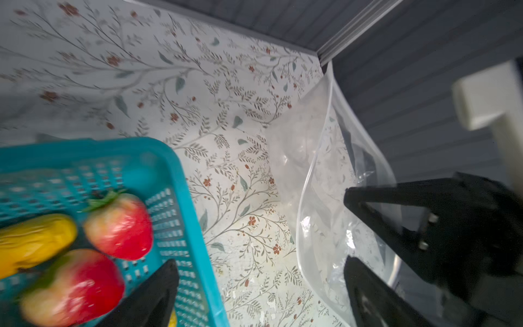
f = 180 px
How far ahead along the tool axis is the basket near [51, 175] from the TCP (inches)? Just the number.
2.7
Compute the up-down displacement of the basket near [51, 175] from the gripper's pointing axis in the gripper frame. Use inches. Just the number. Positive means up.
+0.5
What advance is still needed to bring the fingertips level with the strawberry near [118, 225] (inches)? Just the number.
3.4
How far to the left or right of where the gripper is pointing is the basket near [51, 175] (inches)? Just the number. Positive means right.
-6.7
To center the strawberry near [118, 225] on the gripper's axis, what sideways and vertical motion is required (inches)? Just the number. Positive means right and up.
(-5.8, -2.1)
